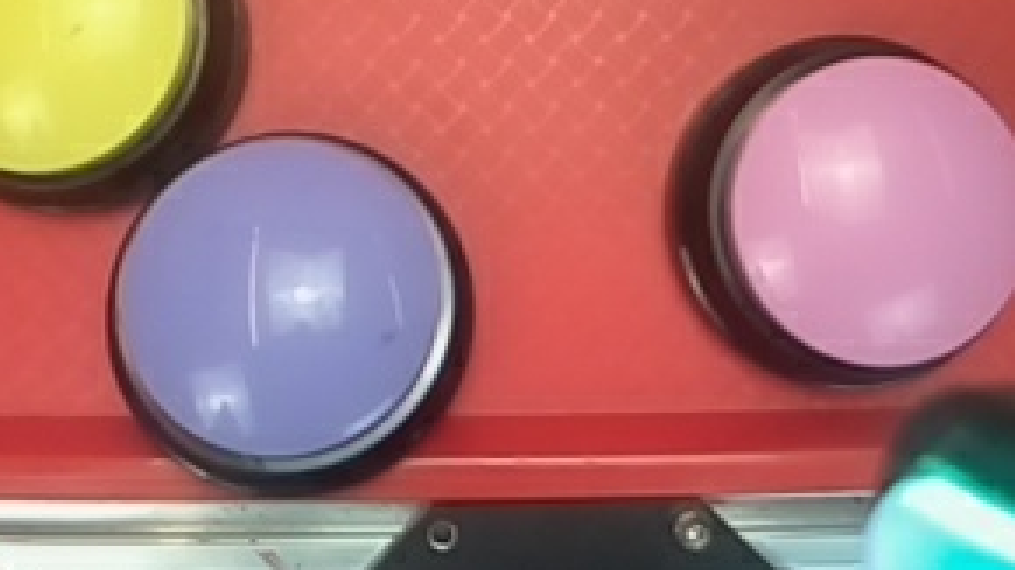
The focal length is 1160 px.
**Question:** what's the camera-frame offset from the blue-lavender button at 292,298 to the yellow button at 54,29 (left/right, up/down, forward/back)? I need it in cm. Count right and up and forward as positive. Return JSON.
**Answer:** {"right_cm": -5.7, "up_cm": 6.0, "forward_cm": 1.3}

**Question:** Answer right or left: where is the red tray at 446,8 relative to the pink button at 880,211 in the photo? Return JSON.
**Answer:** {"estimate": "left"}

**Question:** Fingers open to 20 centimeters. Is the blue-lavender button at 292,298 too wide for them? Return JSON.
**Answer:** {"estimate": false}

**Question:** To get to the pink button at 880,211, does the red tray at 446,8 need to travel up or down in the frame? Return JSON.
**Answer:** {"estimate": "down"}

